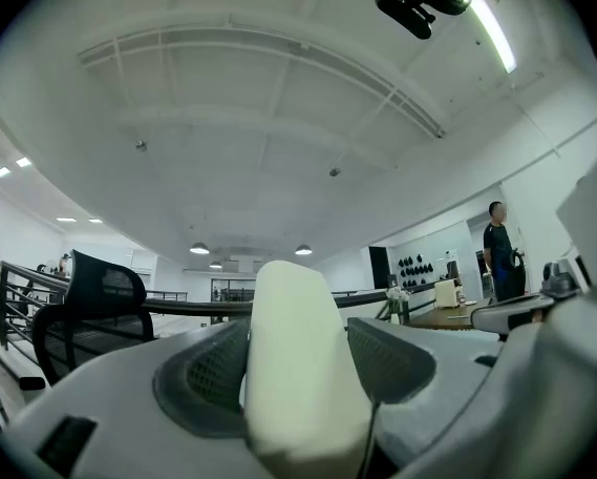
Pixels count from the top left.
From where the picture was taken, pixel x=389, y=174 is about 10.1 feet away.
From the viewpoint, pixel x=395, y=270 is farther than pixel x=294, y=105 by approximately 9.0 feet.
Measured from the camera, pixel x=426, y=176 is 7.6 feet away.
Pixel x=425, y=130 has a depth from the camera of 6.3 feet.
